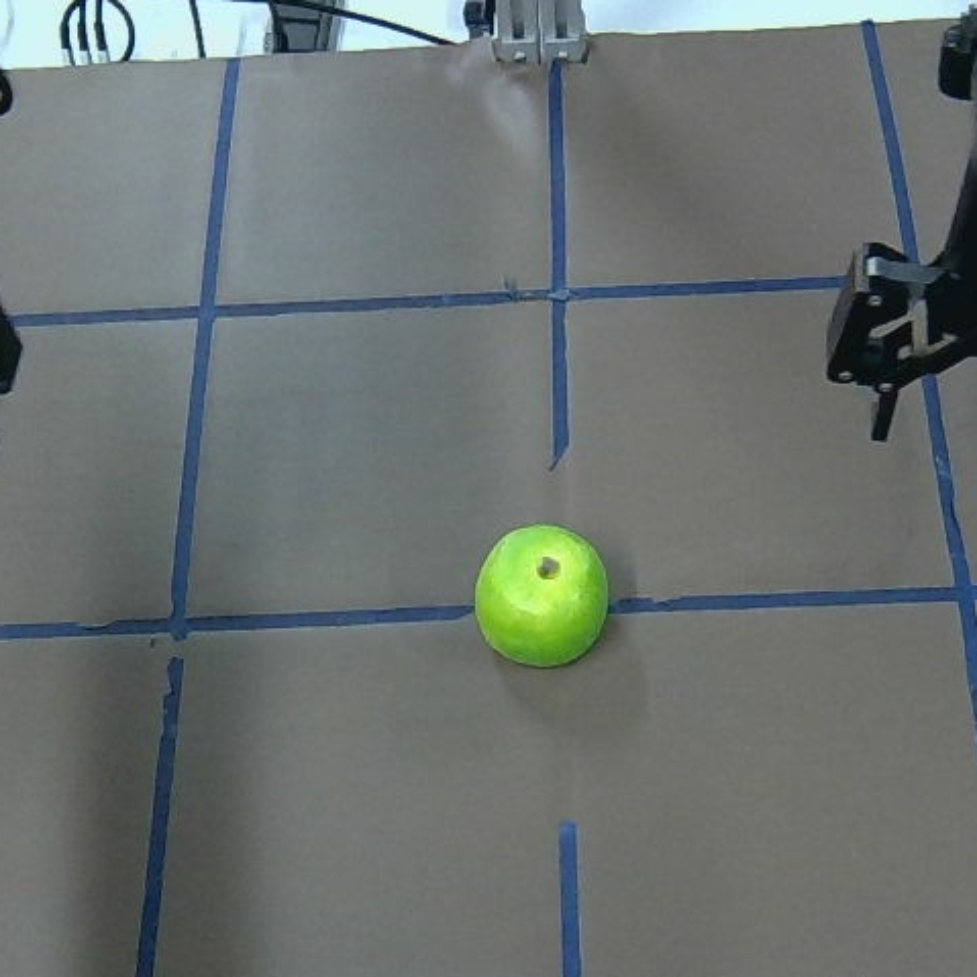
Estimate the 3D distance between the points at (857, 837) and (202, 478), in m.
0.475
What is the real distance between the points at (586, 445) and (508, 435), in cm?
5.2
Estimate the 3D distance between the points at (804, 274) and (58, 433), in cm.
51.8
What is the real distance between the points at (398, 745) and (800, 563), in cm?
27.2
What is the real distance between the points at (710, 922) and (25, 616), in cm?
46.7
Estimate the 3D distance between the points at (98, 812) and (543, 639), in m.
0.285
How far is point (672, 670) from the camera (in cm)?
86.4
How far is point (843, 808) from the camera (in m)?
0.825
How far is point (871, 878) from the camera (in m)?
0.803
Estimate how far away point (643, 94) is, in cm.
104.7
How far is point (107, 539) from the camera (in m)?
0.920
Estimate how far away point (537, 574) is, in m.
0.828
